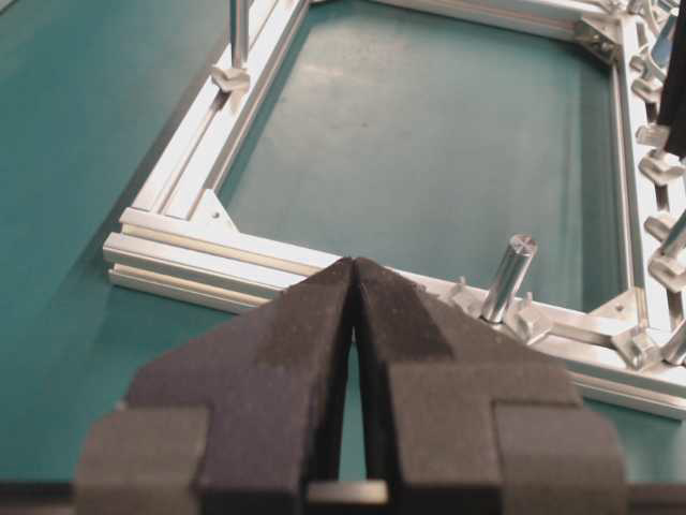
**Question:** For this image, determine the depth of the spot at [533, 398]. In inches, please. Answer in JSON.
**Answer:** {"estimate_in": 2.9}

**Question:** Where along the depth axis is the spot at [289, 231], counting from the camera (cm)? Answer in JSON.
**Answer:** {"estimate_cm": 40.4}

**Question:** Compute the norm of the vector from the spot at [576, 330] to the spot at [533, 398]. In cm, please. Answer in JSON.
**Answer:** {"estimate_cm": 28.7}

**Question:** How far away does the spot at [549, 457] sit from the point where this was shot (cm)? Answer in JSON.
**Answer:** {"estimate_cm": 6.7}

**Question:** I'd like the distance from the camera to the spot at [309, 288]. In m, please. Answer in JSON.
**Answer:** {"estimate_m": 0.120}

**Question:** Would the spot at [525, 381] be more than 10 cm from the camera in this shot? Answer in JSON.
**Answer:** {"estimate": false}

